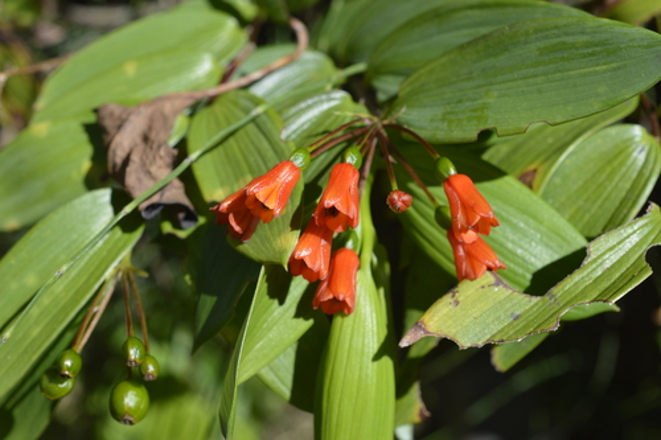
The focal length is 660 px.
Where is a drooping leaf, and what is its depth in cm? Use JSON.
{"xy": [245, 168], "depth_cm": 22.1}
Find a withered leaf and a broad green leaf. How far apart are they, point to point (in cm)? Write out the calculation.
Withered leaf: pixel (147, 153), depth: about 23.7 cm
Broad green leaf: pixel (517, 218), depth: about 21.4 cm
Gap across the image: about 12.9 cm
Depth gap = 23.7 - 21.4 = 2.3 cm
Distance = sqrt(gap across the image^2 + depth gap^2) = sqrt(12.9^2 + 2.3^2) = 13.1 cm
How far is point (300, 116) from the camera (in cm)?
23.7
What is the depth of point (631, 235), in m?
0.207
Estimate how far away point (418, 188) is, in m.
0.225
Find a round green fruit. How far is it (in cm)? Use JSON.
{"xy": [128, 402], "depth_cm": 21.8}
